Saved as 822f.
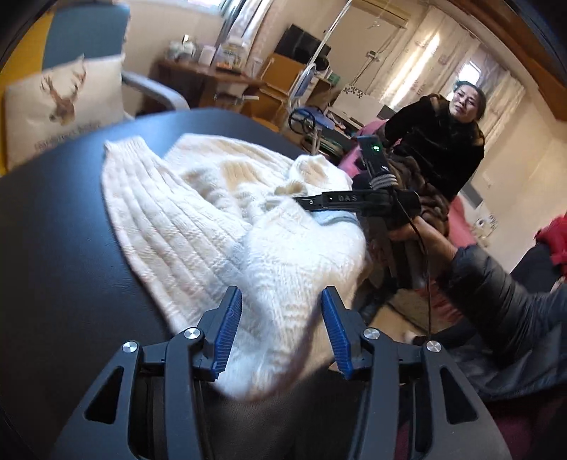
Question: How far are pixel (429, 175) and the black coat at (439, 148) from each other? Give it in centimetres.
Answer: Approx. 13.5cm.

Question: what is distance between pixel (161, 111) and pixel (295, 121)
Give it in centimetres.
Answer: Approx. 88.2cm.

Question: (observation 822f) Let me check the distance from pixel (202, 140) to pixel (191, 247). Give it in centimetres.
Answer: Approx. 23.1cm.

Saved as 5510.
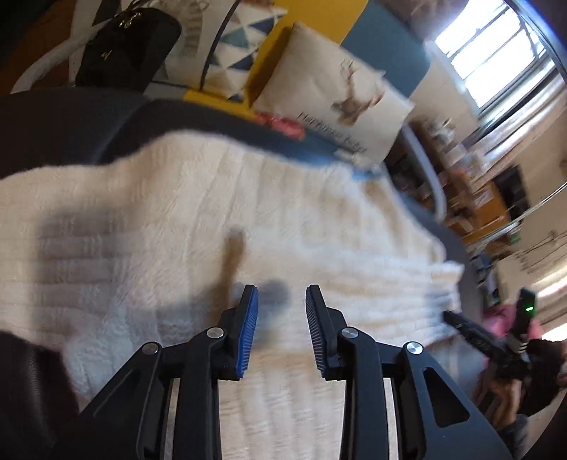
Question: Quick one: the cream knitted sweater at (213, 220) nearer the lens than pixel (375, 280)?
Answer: Yes.

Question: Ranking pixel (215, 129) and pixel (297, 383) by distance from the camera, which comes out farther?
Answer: Pixel (215, 129).

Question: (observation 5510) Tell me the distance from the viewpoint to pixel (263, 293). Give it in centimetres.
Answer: Approx. 13.7cm.

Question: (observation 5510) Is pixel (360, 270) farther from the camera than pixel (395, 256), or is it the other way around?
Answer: Pixel (395, 256).

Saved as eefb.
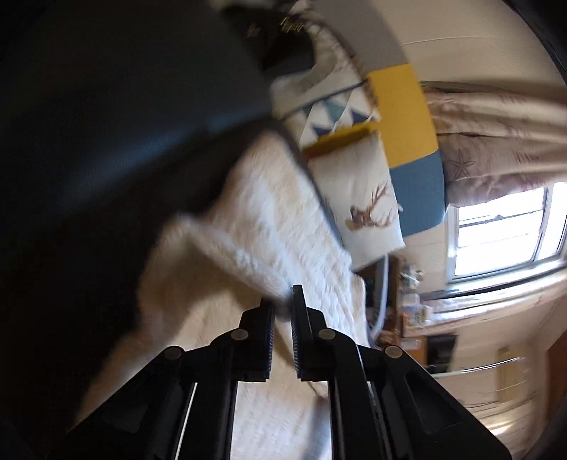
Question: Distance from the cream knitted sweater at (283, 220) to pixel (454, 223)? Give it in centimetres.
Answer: Approx. 142.7cm.

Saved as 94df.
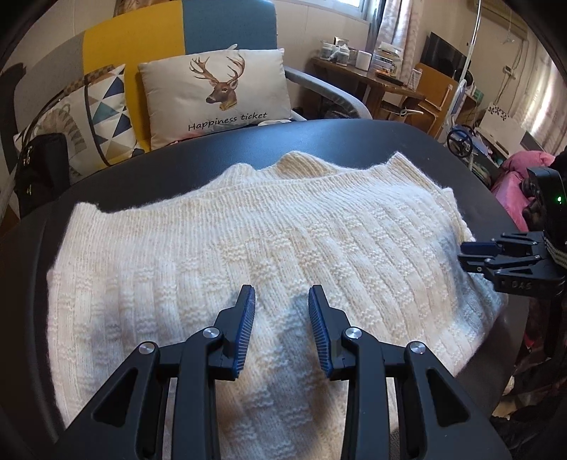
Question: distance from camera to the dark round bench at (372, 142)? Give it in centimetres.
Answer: Approx. 35.3cm.

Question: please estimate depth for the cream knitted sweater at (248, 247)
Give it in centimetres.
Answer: Approx. 15.1cm.

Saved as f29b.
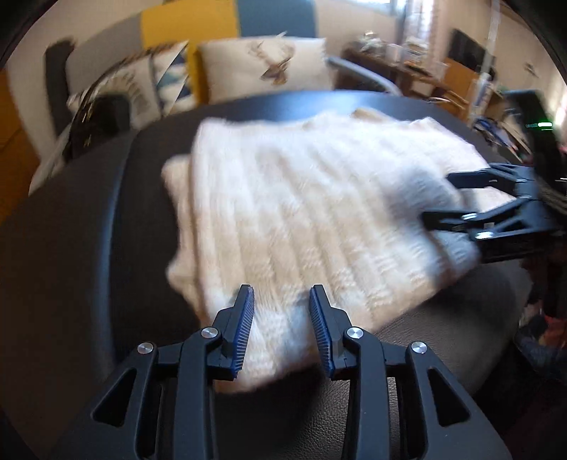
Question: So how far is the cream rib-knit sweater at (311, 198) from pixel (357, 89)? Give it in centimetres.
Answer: Approx. 143.1cm.

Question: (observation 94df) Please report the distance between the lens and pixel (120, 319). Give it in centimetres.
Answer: Approx. 10.7cm.

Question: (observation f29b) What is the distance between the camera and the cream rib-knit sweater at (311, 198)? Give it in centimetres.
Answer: Approx. 15.8cm.

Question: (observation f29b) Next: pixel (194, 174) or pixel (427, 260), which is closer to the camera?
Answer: Pixel (427, 260).

